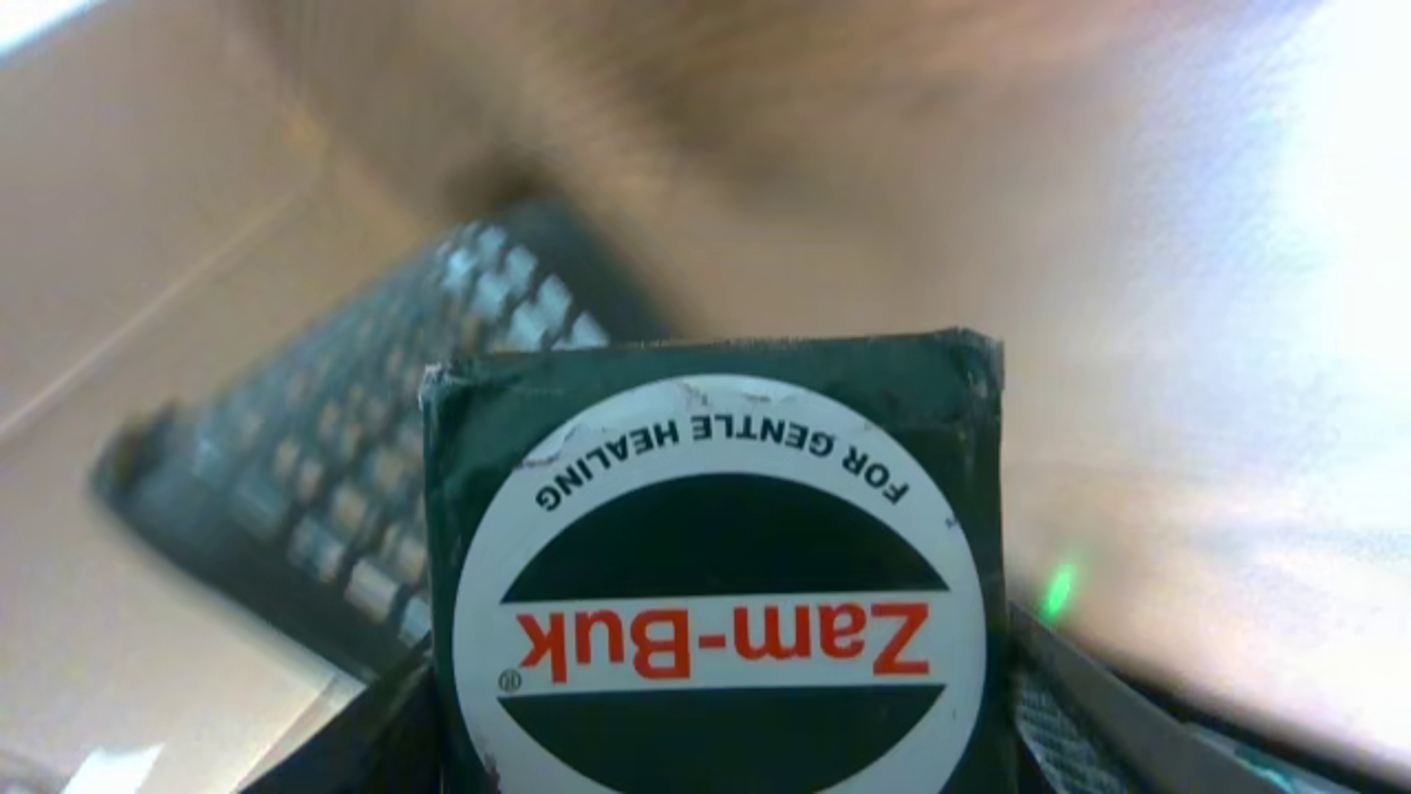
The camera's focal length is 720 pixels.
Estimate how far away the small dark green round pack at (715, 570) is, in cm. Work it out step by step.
Real span ≈ 5.4 cm
Edges: (433, 580), (1000, 560)
Span in the image = √((1000 - 433)² + (580 - 560)²) = 567 px
Distance from the camera = focal length × real span / span in the image = 720 × 5.4 / 567 = 6.9 cm
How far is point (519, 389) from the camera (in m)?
0.070
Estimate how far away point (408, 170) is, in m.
0.581
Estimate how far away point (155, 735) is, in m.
0.765
